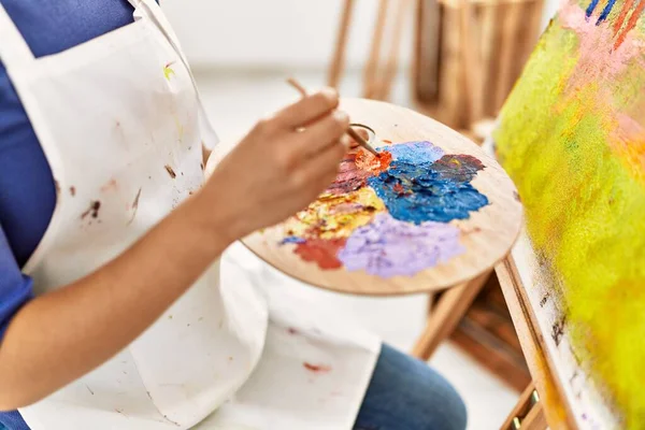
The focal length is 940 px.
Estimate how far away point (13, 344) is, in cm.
92.6
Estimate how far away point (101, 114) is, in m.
0.999
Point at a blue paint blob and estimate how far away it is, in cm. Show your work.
Pixel: (430, 189)
Edges: (375, 191), (485, 196)
Apparent size = √((485 − 375)² + (196 − 191)²) = 110 px
True size ≈ 12.6 cm
Depth = focal length × true size ÷ apparent size = 940 × 12.6 ÷ 110 = 107.7 cm
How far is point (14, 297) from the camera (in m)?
0.935
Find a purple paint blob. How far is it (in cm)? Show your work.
Pixel: (399, 246)
Edges: (338, 254), (458, 241)
Apparent size = √((458 − 338)² + (254 − 241)²) = 121 px
True size ≈ 12.8 cm
Depth = focal length × true size ÷ apparent size = 940 × 12.8 ÷ 121 = 99.4 cm
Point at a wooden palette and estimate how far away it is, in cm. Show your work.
Pixel: (473, 234)
Edges: (256, 254), (514, 187)
Apparent size = √((514 − 256)² + (254 − 187)²) = 267 px
True size ≈ 28.8 cm
Depth = focal length × true size ÷ apparent size = 940 × 28.8 ÷ 267 = 101.4 cm
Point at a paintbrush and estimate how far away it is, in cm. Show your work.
Pixel: (348, 130)
Edges: (288, 79), (377, 156)
Apparent size = √((377 − 288)² + (156 − 79)²) = 118 px
True size ≈ 12.8 cm
Depth = focal length × true size ÷ apparent size = 940 × 12.8 ÷ 118 = 102.0 cm
